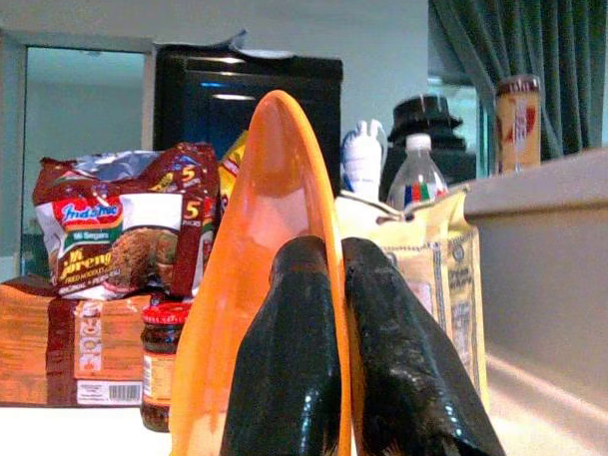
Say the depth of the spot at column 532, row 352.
About 40.1 centimeters.
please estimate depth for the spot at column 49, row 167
About 44.2 centimeters.
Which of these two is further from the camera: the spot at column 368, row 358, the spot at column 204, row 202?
The spot at column 204, row 202.
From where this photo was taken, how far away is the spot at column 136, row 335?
About 40.1 centimeters.
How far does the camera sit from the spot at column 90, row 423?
About 37.1 centimeters.
